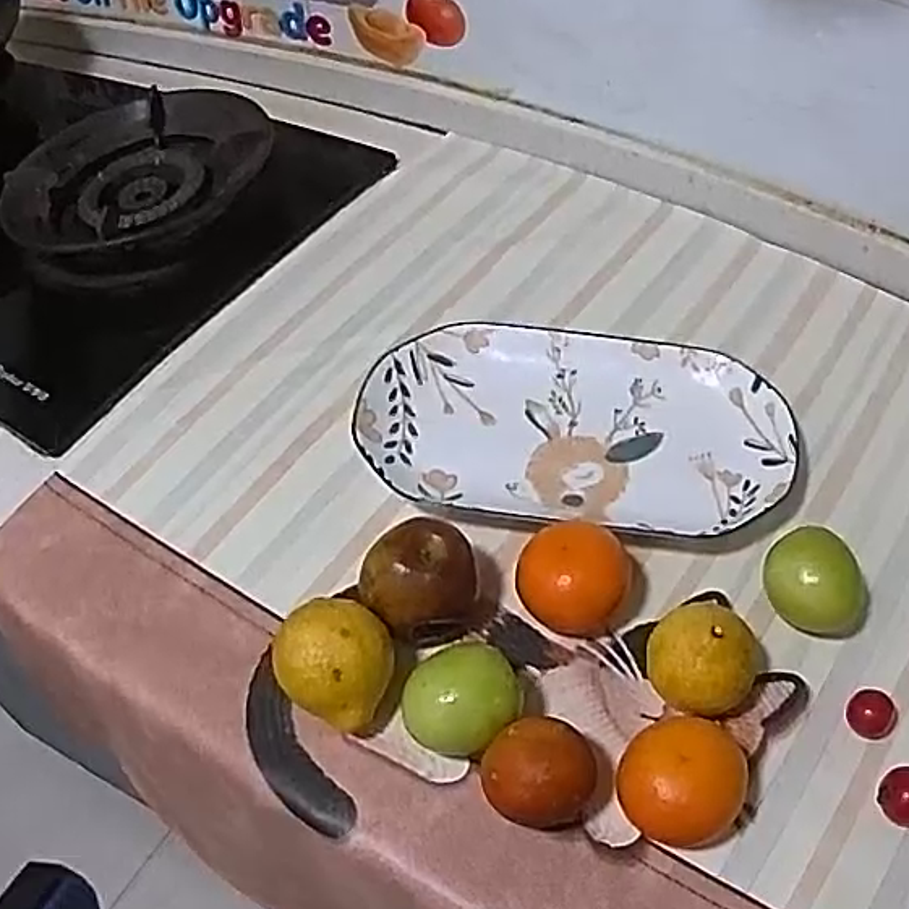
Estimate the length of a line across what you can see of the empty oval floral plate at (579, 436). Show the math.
Real size ≈ 28.7 cm
Opposite edges: (350, 406), (807, 460)
Size in pixels = √((807 − 350)² + (460 − 406)²) = 460 px
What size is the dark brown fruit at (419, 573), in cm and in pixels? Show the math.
Real size ≈ 6.7 cm
Opposite edges: (381, 535), (469, 623)
Size in pixels = √((469 − 381)² + (623 − 535)²) = 124 px
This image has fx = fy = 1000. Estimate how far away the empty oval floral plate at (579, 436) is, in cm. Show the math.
Depth = focal length × real size ÷ size in pixels = 1000 × 28.7 ÷ 460 = 62.4 cm
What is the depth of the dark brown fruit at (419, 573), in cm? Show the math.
Depth = focal length × real size ÷ size in pixels = 1000 × 6.7 ÷ 124 = 54.0 cm
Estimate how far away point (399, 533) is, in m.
0.53
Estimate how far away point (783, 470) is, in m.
0.58
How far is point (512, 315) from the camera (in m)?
0.70
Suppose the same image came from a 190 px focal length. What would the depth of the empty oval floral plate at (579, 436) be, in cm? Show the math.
Depth = focal length × real size ÷ size in pixels = 190 × 28.7 ÷ 460 = 11.9 cm
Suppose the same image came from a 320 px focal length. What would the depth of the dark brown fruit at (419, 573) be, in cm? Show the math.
Depth = focal length × real size ÷ size in pixels = 320 × 6.7 ÷ 124 = 17.3 cm
